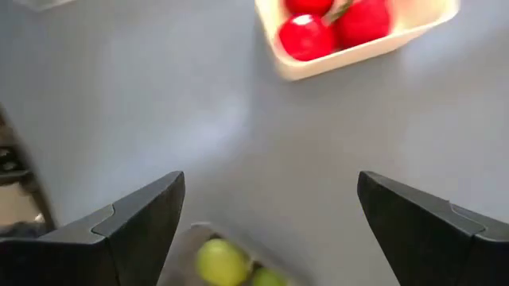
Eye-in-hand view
Question: To get to the red tomato at <306, 36>, must the lime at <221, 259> move right or left in the picture?
Answer: right

Question: vertically in the picture, does the lime go down or up to reach the red tomato at <306, 36>?
Answer: up

Question: Moving 38 centimetres along the pointing direction, do the gripper's fingertips overshoot the red tomato at <306, 36>? (yes/no)
Answer: yes

